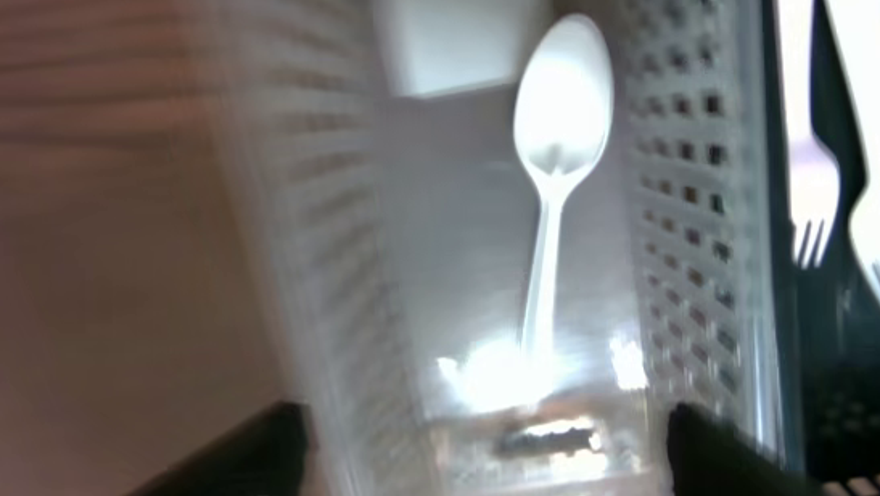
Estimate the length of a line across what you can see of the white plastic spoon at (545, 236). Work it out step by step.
Physical size: about 15.0 cm
Edge pixels: (527, 365), (577, 15)
Size in pixels = sqrt((577 - 527)^2 + (365 - 15)^2) = 354 px
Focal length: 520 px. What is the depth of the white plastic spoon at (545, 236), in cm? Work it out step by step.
Depth = focal length * physical size / size in pixels = 520 * 15.0 / 354 = 22.0 cm
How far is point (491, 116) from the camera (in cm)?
21.5
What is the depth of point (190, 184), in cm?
22.3
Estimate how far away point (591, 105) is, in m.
0.199
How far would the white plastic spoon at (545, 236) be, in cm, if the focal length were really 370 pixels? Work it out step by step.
Depth = focal length * physical size / size in pixels = 370 * 15.0 / 354 = 15.7 cm
